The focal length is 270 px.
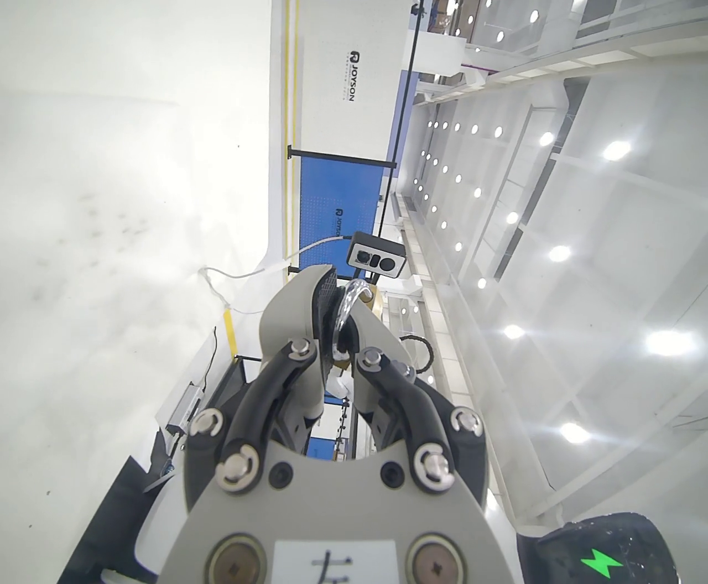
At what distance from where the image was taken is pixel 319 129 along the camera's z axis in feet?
8.785

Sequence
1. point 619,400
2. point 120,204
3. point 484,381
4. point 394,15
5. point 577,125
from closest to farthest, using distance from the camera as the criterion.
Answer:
point 120,204
point 394,15
point 619,400
point 577,125
point 484,381

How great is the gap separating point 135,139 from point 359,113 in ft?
9.369

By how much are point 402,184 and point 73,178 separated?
792.9 cm

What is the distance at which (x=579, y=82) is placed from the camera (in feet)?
12.432

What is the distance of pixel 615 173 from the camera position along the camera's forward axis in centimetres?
329.4

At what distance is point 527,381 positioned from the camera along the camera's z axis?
436.2 centimetres

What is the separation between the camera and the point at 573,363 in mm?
3679

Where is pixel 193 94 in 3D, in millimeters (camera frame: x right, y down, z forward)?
(-178, -231, 295)

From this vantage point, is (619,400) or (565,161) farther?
(565,161)

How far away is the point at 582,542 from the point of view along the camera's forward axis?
0.404 meters

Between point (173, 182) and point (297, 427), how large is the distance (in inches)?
12.61

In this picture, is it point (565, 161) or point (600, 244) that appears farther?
point (565, 161)

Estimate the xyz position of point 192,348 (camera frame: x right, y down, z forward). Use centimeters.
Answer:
(-24.1, 8.9, 41.0)

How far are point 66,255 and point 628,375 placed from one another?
15.737 feet

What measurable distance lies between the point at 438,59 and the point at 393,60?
256.6 centimetres

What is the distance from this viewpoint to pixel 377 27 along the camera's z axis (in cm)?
217.9

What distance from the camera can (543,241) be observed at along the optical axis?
4.290 m

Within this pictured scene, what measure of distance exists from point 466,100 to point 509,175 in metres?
2.529

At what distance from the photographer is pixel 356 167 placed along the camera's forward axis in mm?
2852

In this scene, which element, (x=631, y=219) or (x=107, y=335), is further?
(x=631, y=219)

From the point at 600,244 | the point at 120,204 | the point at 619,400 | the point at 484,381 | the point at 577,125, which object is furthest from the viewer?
the point at 484,381

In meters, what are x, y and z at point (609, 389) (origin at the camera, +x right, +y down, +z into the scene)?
(3.434, 1.263, 3.200)
